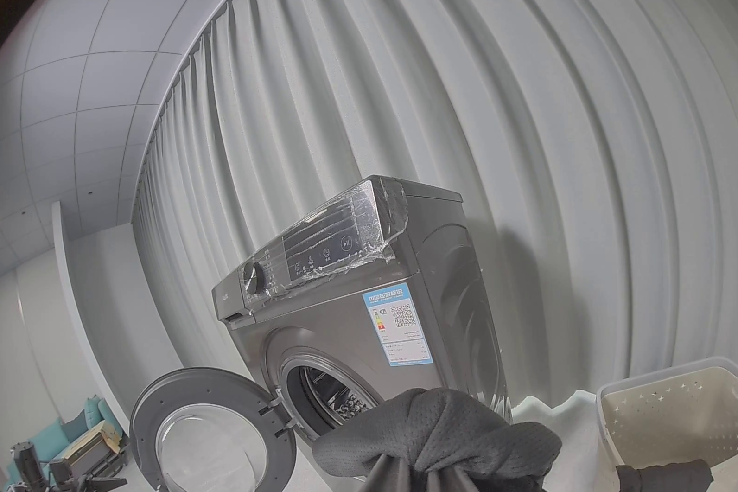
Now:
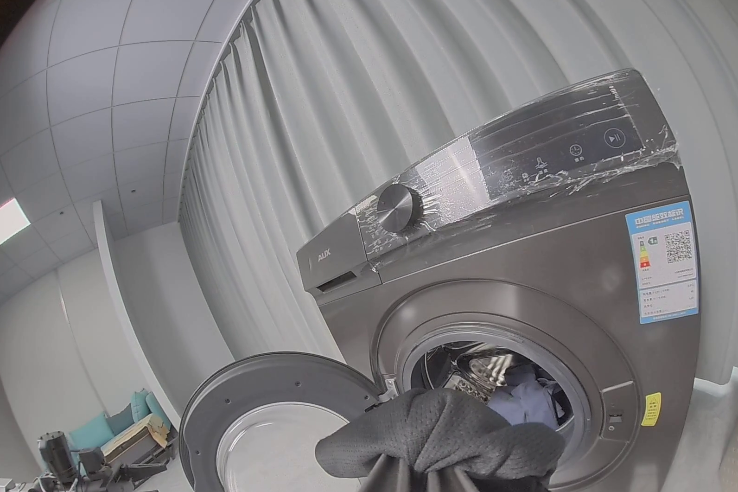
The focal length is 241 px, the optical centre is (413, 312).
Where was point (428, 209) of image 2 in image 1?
[267, 281]
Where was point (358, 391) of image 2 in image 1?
[252, 397]
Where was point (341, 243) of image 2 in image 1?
[232, 292]
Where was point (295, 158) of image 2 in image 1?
[233, 182]
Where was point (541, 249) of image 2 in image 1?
[323, 313]
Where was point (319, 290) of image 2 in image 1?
[225, 321]
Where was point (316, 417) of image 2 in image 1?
[223, 415]
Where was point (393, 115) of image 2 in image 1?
[311, 154]
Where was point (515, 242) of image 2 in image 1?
[310, 307]
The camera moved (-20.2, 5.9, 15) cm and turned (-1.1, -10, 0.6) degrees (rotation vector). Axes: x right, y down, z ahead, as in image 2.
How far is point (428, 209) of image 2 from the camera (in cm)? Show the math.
In image 1: (267, 281)
Lens distortion: too large to triangulate
Depth ≈ 26.5 cm
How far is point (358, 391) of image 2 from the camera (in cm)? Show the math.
In image 1: (252, 397)
Lens distortion: too large to triangulate
Depth ≈ 43.1 cm
